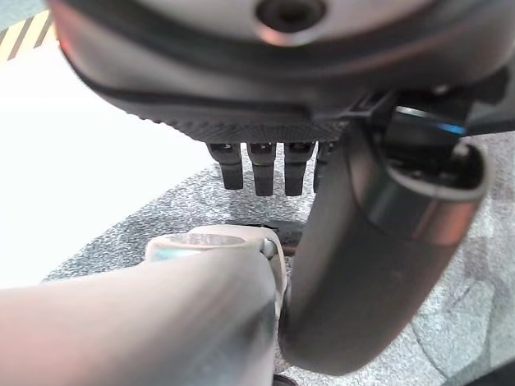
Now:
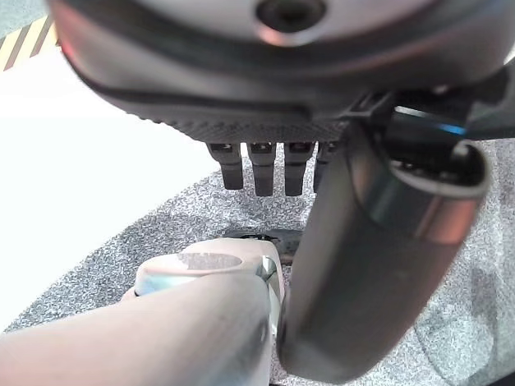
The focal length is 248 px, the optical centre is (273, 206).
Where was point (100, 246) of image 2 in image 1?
[100, 235]
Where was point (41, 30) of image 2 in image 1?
[44, 23]
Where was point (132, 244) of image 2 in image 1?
[132, 232]
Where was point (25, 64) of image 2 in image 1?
[26, 56]
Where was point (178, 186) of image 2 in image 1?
[179, 176]
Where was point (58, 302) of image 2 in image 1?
hidden
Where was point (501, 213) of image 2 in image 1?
[492, 207]
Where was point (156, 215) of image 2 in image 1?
[156, 205]
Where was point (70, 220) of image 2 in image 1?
[70, 208]
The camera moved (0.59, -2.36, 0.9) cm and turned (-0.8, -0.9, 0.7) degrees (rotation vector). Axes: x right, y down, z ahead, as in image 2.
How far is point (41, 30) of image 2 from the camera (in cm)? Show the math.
In image 1: (44, 23)
Lens distortion: too large to triangulate
Depth ≈ 48.7 cm
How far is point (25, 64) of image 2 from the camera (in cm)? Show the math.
In image 1: (26, 56)
Lens distortion: too large to triangulate
Depth ≈ 47.7 cm
